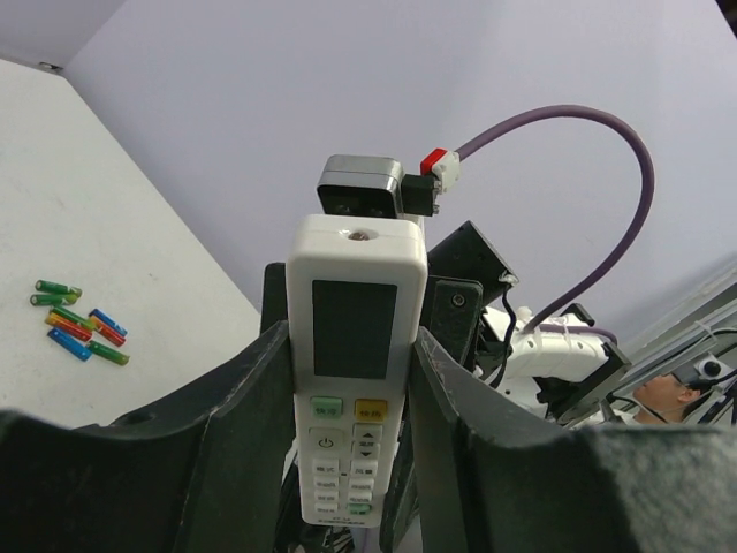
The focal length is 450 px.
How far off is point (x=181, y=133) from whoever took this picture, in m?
About 0.79 m.
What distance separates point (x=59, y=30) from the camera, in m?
I'd estimate 0.71 m.
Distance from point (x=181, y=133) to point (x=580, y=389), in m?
Around 0.74 m.
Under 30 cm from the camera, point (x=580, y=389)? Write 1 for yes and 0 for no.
0
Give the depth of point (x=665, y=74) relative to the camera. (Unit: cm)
Roughly 69 cm.
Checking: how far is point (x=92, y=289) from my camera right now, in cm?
Estimated at 51 cm.
